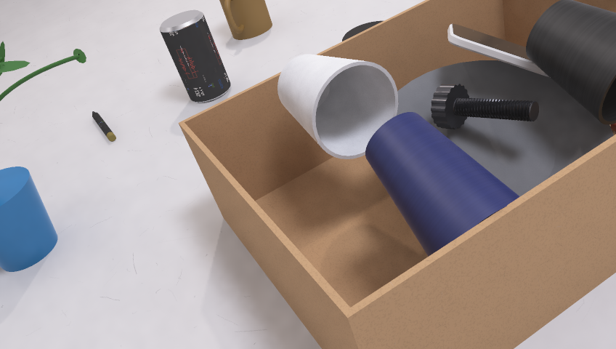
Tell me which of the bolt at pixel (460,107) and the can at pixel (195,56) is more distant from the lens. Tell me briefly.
It would be the can.
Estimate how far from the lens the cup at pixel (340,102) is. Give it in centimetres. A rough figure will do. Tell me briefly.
Estimated at 51 cm.
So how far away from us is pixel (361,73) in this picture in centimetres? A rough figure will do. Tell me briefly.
Approximately 47 cm.
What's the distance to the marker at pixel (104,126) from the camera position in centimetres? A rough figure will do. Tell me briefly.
It's roughly 83 cm from the lens.
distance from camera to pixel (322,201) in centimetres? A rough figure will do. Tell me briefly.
About 55 cm from the camera.
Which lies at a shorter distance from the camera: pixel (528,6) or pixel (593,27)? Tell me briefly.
Pretty sure it's pixel (593,27).
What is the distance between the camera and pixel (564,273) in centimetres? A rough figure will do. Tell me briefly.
That's 36 cm.
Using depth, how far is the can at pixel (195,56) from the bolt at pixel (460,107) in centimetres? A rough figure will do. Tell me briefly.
Approximately 44 cm.
